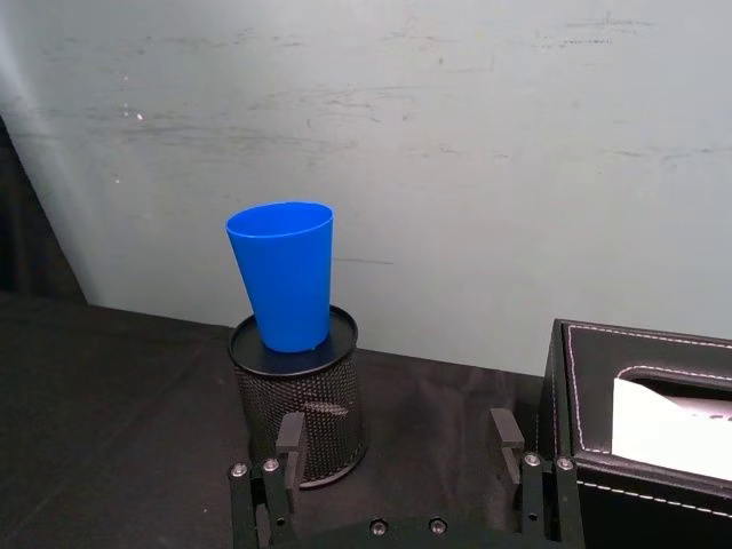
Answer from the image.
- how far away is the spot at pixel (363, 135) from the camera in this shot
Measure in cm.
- around 65.2 centimeters
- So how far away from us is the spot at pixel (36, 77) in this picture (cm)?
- around 77.2 centimeters
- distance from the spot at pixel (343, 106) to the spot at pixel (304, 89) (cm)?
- around 6.3 centimeters
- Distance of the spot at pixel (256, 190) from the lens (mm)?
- around 743 millimeters
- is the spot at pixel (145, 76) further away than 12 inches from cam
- yep
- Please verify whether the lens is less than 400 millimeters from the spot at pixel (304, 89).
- nope
